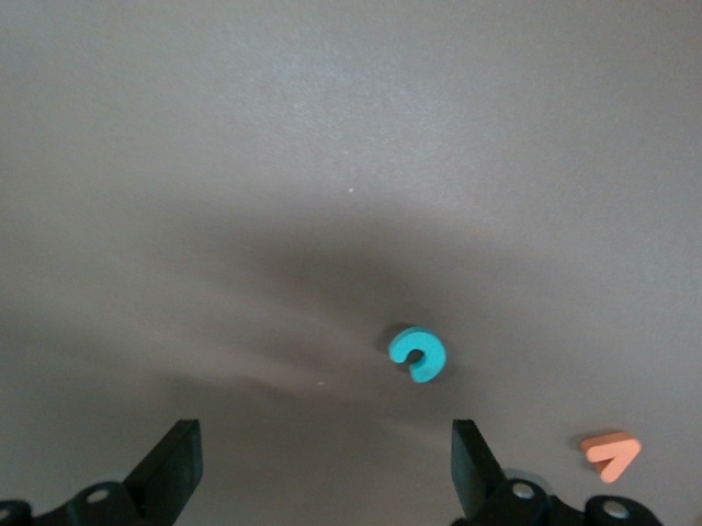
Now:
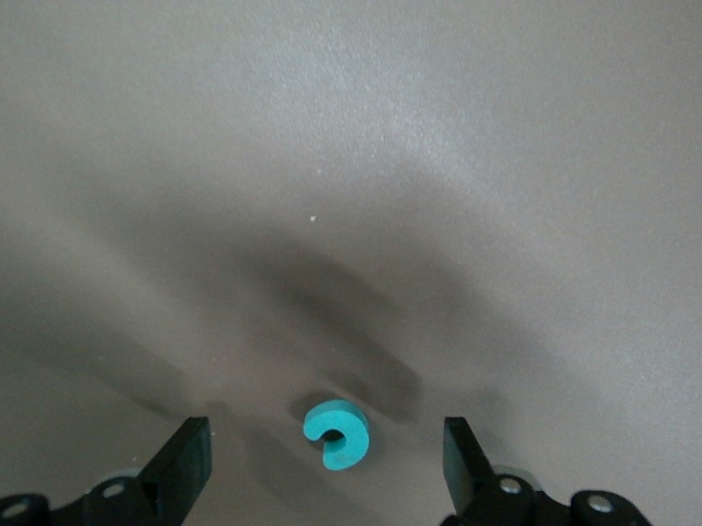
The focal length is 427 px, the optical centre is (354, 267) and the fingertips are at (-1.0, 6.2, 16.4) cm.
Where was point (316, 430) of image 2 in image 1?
[401, 352]
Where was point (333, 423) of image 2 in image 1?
[415, 344]
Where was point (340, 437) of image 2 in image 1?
[421, 356]
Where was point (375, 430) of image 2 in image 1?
[450, 347]
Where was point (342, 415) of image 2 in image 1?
[422, 337]
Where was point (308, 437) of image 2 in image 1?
[394, 360]
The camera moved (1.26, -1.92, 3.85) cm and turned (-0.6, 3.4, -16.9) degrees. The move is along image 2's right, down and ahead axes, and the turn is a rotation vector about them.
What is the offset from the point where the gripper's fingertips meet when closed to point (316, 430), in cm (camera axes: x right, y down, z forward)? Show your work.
Same point in image 1: (401, 352)
Lens distortion: small
With the camera's turn undone = (401, 352) rotated by (0.6, -3.4, 16.9) degrees = (350, 353)
Disparity in y = 353 - 430 = -77 px
Pixels from centre = 353 - 267 = 86 px
Depth = (focal length * move down - pixels from centre * move ahead) / disparity = (427 * (-1.92) - 86 * 3.85) / (-77) = (-819.84 - 331.1) / (-77) = -1150.94 / (-77) = 14.9 cm
Right of the camera = (x - centre x) * depth / focal length = (316 - 354) * 14.9 / 427 = -1.3 cm
Down from the camera = (y - centre y) * depth / focal length = (430 - 267) * 14.9 / 427 = 5.7 cm
Offset = (right, down, depth) - fingertips = (-1.3, 5.7, 14.9) - (-1.0, 6.2, 16.4) = (-0.3, -0.5, -1.5) cm
Between the fingers? yes
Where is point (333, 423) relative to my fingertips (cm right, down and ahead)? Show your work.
Same point in image 1: (415, 344)
Lens distortion: small
With the camera's turn undone = (415, 344) rotated by (0.6, -3.4, 16.9) degrees = (365, 350)
Disparity in y = 350 - 423 = -73 px
Pixels from centre = 350 - 267 = 83 px
Depth = (focal length * move down - pixels from centre * move ahead) / disparity = (427 * (-1.92) - 83 * 3.85) / (-73) = (-819.84 - 319.55) / (-73) = -1139.39 / (-73) = 15.6 cm
Right of the camera = (x - centre x) * depth / focal length = (333 - 354) * 15.6 / 427 = -0.8 cm
Down from the camera = (y - centre y) * depth / focal length = (423 - 267) * 15.6 / 427 = 5.7 cm
Offset = (right, down, depth) - fingertips = (-0.8, 5.7, 15.6) - (-1.0, 6.2, 16.4) = (0.2, -0.5, -0.8) cm
Between the fingers? yes
